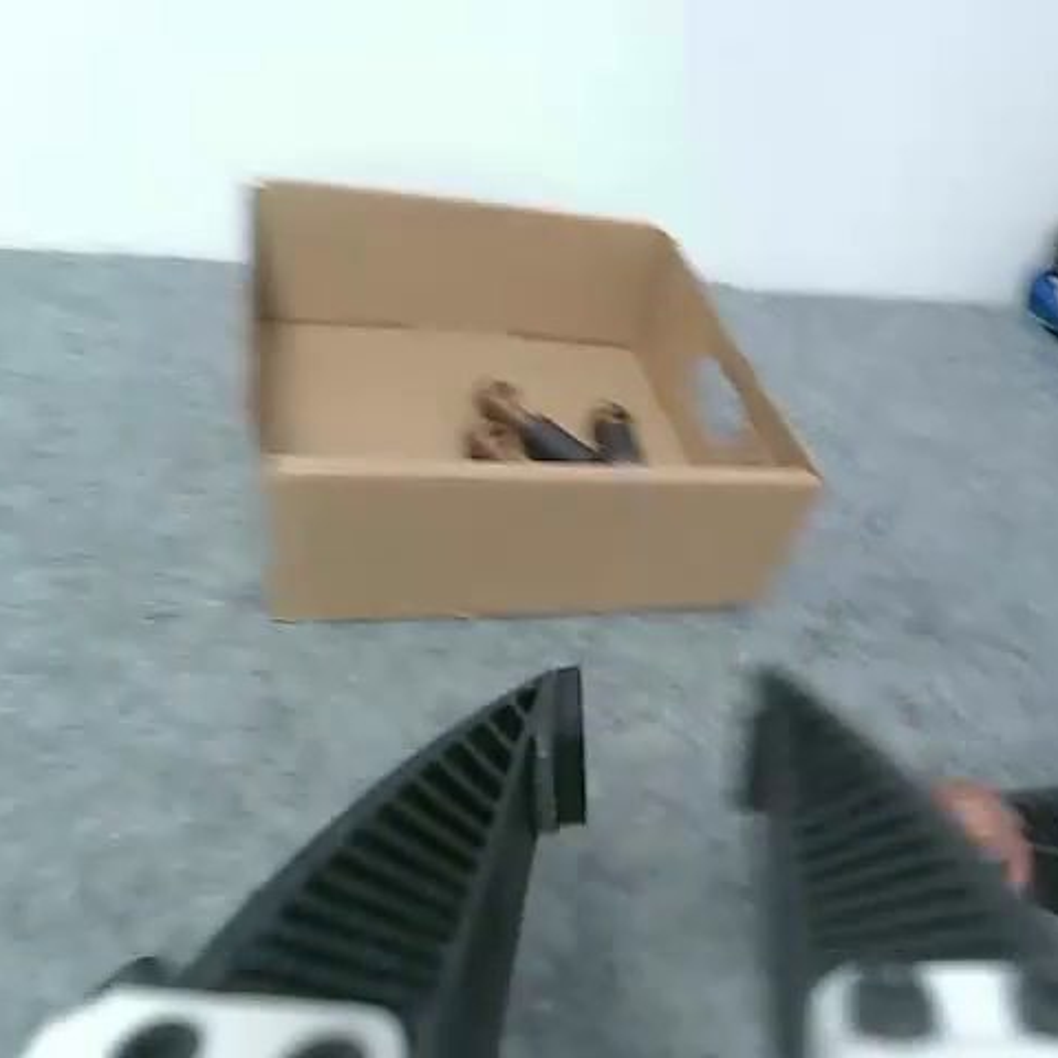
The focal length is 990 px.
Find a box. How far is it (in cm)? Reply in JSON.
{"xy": [395, 303], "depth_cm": 46.3}
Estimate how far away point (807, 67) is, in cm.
53.1
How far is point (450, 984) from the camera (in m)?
0.081
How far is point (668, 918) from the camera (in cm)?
29.3
